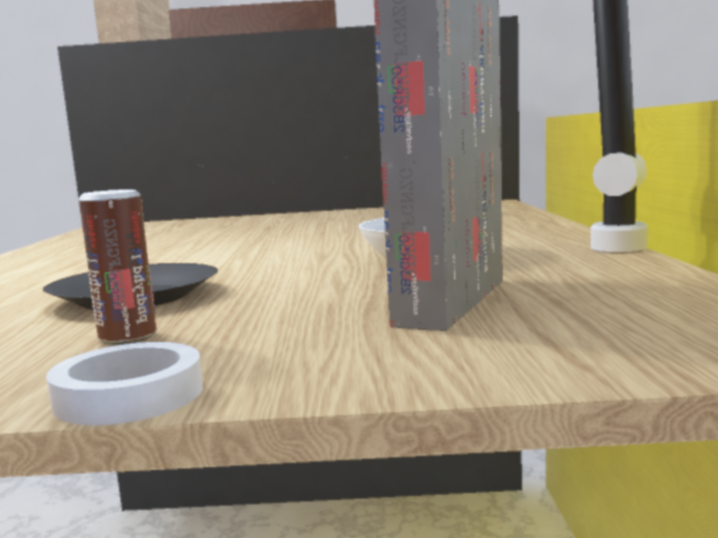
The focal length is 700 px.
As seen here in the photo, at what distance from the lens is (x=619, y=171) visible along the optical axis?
901 mm

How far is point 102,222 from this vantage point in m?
0.60

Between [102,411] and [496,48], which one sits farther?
[496,48]

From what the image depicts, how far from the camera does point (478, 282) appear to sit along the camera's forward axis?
27.44 inches

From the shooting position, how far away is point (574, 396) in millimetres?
447

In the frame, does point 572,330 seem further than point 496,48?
No

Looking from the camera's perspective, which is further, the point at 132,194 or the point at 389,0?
the point at 132,194

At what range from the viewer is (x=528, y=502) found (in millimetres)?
1764

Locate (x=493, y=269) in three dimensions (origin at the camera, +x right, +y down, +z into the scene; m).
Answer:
(0.143, 0.000, 0.752)

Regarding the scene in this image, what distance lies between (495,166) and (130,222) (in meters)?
0.37

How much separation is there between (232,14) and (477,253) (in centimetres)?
124.7

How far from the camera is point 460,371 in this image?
0.51 m

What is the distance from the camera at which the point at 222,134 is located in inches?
64.80

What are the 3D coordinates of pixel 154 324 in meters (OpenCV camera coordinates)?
(-0.188, 0.051, 0.641)

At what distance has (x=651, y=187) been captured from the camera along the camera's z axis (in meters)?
1.11

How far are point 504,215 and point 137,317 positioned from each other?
91.6cm

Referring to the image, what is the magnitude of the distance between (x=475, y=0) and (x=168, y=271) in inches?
19.22
